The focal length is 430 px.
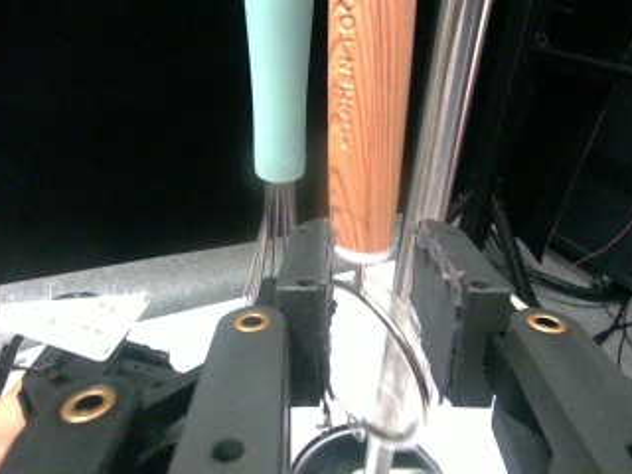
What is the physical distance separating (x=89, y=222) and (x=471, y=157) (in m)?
1.239

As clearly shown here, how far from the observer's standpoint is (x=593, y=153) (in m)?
1.429

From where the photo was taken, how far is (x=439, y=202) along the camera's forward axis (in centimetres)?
17.2

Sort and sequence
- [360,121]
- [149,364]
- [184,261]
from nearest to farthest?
[360,121]
[149,364]
[184,261]

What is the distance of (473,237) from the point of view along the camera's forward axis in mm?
1563

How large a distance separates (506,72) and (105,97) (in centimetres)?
109.0

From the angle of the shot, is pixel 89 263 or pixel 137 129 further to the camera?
pixel 89 263

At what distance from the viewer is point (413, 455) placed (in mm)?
351

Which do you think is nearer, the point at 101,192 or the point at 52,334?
the point at 52,334

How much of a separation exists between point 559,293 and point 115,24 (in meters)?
1.598

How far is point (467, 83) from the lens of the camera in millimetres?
151

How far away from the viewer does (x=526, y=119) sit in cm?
132.6

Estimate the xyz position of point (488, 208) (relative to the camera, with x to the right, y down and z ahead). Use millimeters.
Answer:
(617, -102, 1506)

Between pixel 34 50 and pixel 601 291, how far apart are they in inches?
72.04

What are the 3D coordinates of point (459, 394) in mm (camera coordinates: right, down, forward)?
(26, 29, 78)

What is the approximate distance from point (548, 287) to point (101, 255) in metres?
1.506

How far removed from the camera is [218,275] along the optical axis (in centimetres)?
137.2

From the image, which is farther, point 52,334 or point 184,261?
point 184,261

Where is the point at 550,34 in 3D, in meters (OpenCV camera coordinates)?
(0.689, -0.596, 1.229)

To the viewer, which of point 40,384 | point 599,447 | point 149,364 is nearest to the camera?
point 599,447

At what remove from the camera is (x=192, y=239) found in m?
1.364

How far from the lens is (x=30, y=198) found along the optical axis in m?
1.115

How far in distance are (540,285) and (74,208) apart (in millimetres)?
1543
